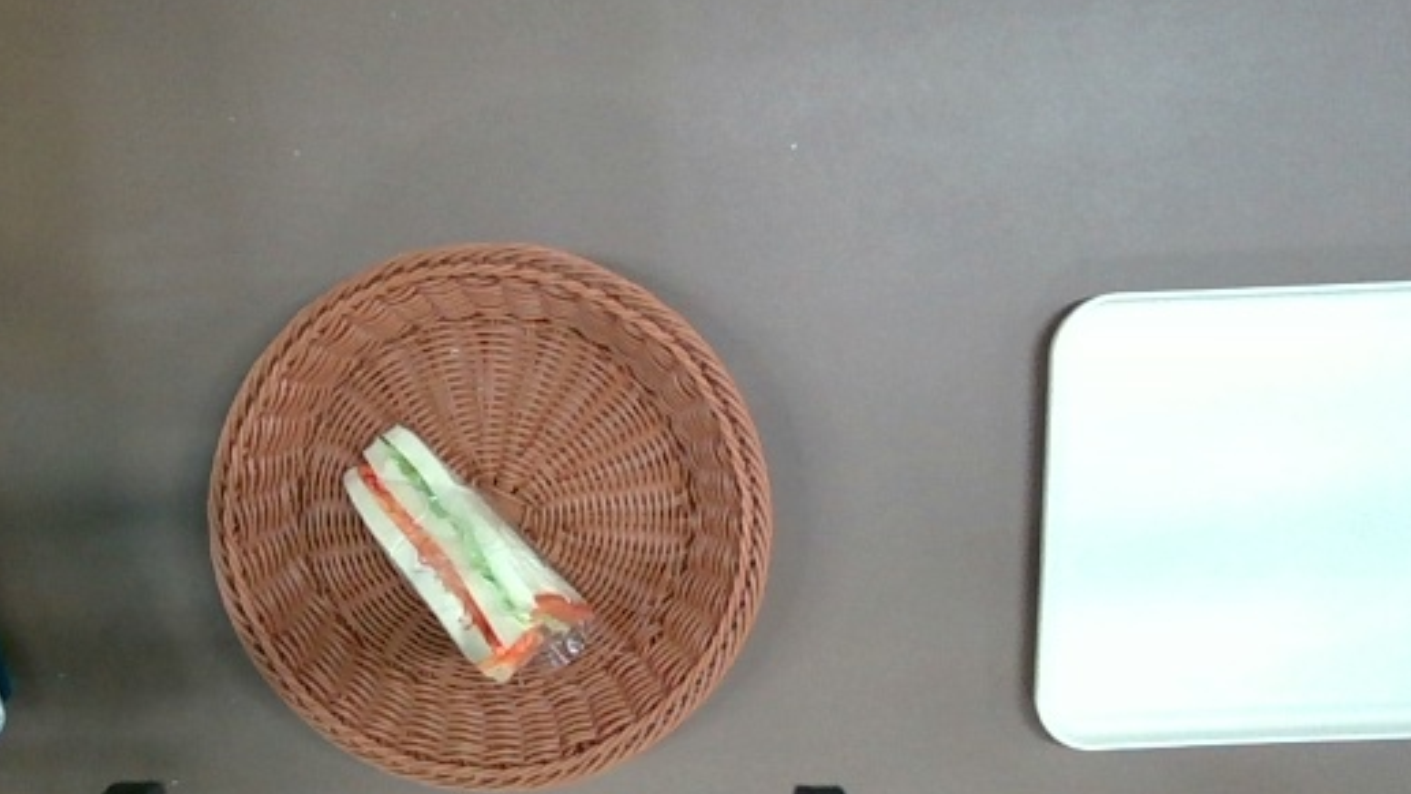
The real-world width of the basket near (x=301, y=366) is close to 29.1 centimetres.
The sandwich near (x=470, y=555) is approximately 5.4 centimetres in width.
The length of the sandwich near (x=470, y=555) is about 15.5 centimetres.
